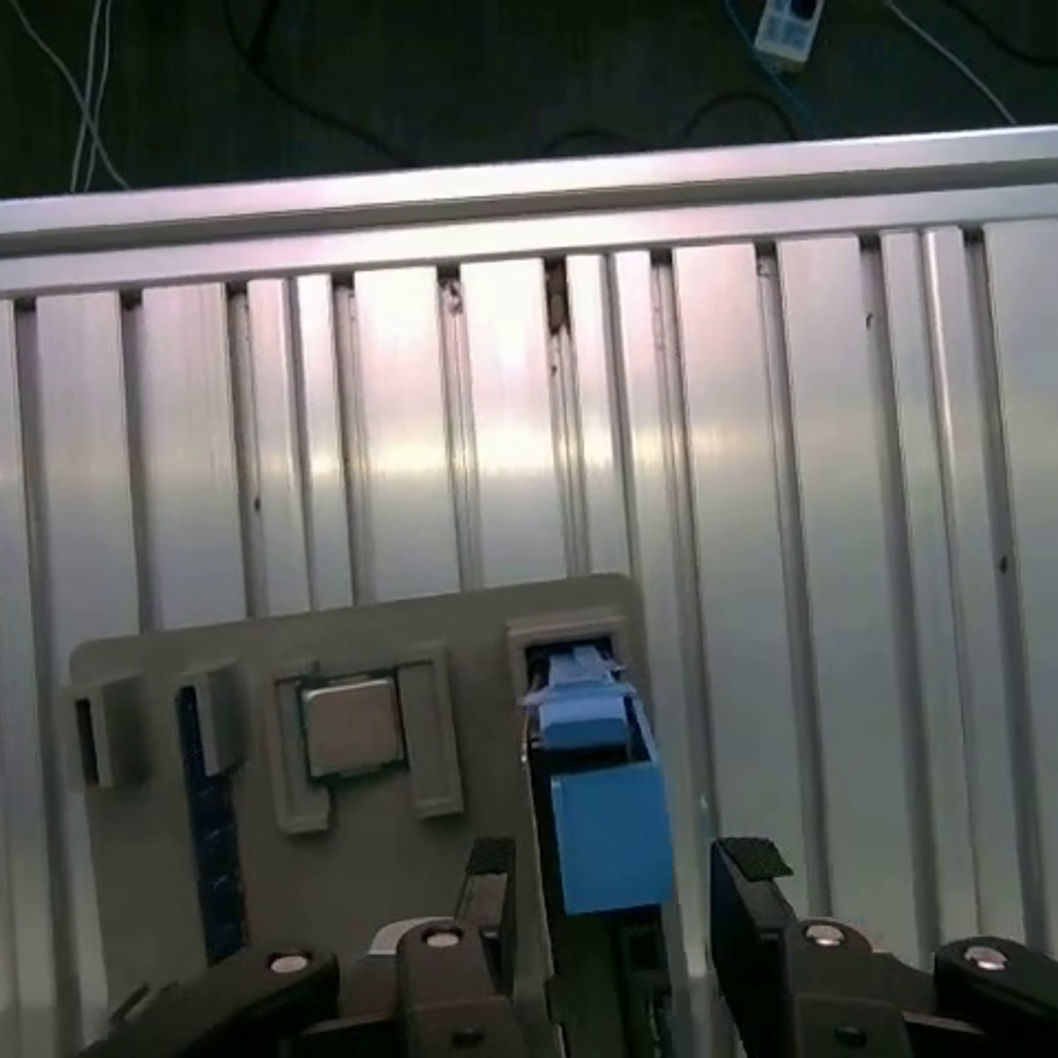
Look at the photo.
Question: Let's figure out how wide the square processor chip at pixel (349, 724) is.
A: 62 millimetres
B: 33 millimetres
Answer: B

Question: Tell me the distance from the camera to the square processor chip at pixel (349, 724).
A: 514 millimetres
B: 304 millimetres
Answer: B

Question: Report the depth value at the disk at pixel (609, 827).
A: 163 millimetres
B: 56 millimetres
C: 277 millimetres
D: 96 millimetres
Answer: A

